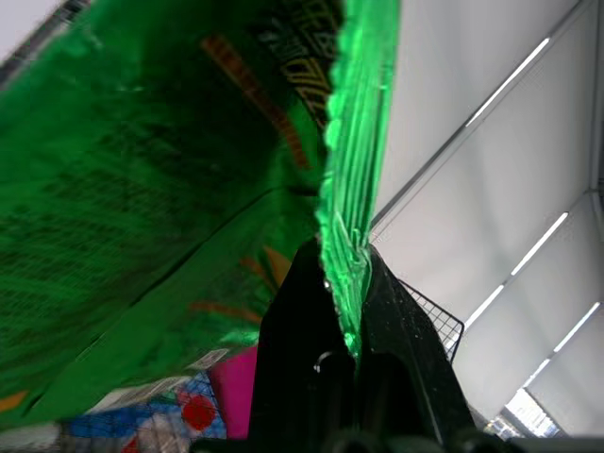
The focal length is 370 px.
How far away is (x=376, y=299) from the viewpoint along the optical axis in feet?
0.23

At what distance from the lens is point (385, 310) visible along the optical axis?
6.8 cm

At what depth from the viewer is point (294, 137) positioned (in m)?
0.10

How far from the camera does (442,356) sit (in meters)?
0.07

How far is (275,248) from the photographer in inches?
4.51

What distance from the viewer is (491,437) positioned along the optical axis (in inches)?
2.19

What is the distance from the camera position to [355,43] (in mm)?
60
